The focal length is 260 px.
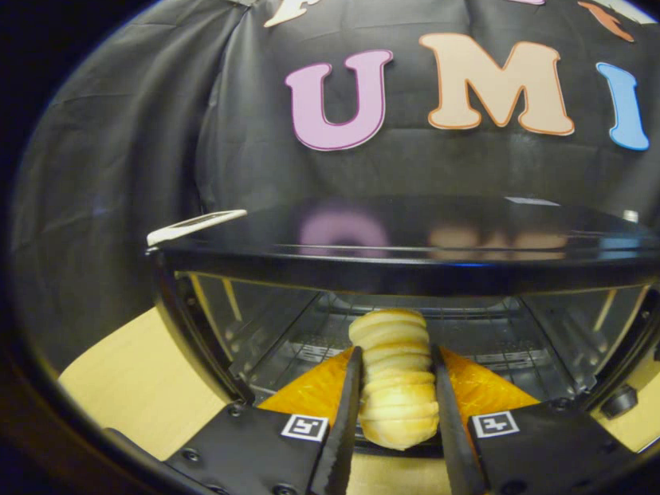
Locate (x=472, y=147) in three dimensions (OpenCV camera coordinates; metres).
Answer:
(0.290, -0.254, 0.460)

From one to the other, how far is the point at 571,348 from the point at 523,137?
1.708 ft

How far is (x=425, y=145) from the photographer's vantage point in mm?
503

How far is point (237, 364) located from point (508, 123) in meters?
0.645

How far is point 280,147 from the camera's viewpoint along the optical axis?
2.138 feet

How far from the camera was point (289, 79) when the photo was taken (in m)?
0.581

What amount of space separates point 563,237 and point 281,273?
127mm

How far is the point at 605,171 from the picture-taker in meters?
0.324

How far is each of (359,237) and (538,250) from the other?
74 mm

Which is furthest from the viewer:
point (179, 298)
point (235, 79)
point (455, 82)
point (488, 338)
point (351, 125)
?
point (235, 79)

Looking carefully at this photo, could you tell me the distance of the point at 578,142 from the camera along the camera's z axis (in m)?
0.338

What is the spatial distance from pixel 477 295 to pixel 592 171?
25.26 inches

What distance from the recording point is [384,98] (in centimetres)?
50.1

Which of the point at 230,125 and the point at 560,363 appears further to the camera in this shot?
the point at 230,125

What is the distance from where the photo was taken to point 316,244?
108 mm

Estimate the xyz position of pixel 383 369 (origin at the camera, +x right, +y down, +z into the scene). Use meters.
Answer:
(0.023, 0.069, 0.114)

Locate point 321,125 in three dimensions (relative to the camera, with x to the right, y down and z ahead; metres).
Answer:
(-0.039, -0.344, 0.588)

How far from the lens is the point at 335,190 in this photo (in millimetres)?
629

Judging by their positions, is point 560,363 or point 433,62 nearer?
point 560,363

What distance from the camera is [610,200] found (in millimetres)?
339

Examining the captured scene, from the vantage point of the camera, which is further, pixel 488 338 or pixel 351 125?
pixel 351 125

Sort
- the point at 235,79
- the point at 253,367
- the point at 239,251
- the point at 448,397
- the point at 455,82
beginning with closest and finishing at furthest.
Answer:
the point at 448,397 → the point at 239,251 → the point at 253,367 → the point at 455,82 → the point at 235,79

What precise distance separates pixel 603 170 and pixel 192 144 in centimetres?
118.1
